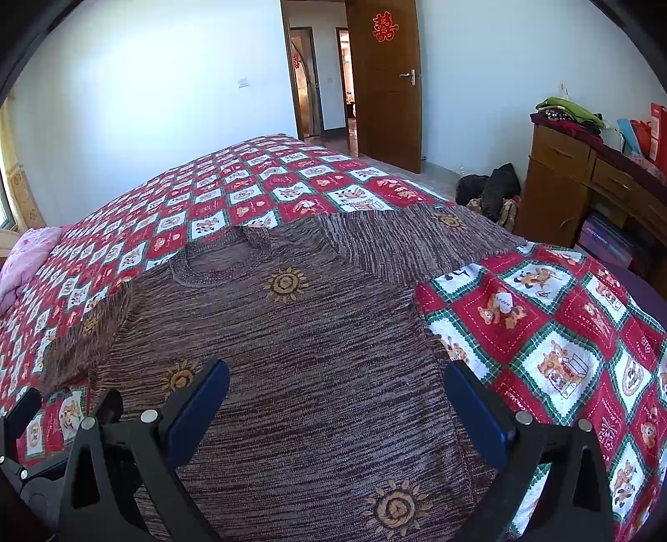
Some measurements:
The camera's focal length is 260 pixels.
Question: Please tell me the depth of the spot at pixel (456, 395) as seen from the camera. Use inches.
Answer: 3.3in

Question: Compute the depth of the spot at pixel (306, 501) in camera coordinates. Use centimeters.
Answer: 14.3cm

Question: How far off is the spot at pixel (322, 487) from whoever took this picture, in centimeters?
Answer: 15.1cm

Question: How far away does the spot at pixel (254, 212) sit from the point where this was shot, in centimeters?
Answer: 47.8cm

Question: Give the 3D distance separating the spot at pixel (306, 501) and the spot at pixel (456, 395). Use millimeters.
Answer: 152mm

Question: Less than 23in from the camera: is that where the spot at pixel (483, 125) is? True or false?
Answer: false

